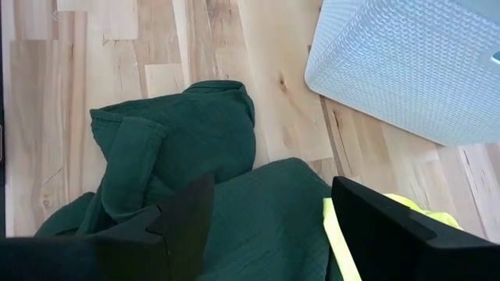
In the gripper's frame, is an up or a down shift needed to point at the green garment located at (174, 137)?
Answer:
down
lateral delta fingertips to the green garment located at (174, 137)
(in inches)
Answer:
left 3.7 inches
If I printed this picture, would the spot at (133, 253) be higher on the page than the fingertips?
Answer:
no
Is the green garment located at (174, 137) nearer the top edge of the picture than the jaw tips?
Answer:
yes
